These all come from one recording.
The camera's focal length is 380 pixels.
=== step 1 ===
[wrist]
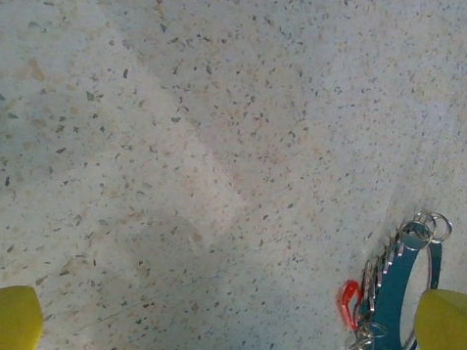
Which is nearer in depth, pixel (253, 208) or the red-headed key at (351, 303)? pixel (253, 208)
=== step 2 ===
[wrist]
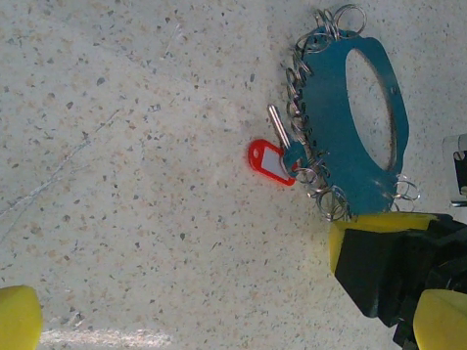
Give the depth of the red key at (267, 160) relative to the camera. 24.9 centimetres
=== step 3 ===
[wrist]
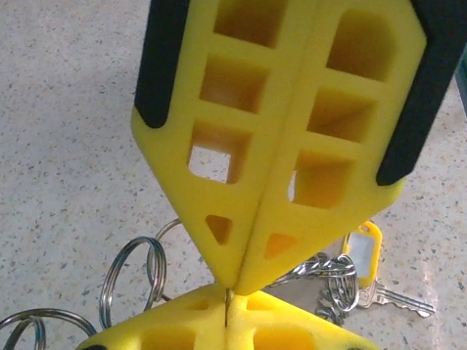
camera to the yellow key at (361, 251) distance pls 24.4 centimetres
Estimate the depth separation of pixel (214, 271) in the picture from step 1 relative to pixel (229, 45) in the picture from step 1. 3.3 centimetres
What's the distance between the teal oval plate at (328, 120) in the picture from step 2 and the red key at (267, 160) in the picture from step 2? 6.3 centimetres
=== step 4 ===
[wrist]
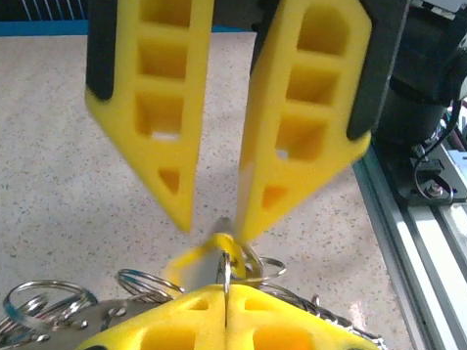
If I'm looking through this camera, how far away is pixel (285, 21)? 8.1 centimetres
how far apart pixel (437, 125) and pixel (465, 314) 18.7 centimetres
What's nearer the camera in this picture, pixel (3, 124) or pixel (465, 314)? pixel (465, 314)
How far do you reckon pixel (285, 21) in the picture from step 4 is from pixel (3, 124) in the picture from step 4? 46.0 centimetres
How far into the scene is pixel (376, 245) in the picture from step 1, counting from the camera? 29.0 centimetres
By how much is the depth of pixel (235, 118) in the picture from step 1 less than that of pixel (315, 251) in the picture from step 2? 12.0 centimetres
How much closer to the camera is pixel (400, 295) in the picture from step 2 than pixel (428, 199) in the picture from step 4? 13.0 centimetres
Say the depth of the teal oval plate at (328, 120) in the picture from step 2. 27.9 centimetres
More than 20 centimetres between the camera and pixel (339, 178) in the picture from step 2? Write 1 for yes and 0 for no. 1
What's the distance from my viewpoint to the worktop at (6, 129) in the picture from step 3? 32.6 centimetres
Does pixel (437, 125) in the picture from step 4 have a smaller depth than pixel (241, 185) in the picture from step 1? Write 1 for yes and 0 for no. 0
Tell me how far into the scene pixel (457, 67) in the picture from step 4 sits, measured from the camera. 31.6 centimetres
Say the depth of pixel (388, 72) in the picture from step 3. 6.3 centimetres
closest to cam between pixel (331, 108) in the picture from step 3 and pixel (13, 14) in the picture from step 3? pixel (331, 108) in the picture from step 3
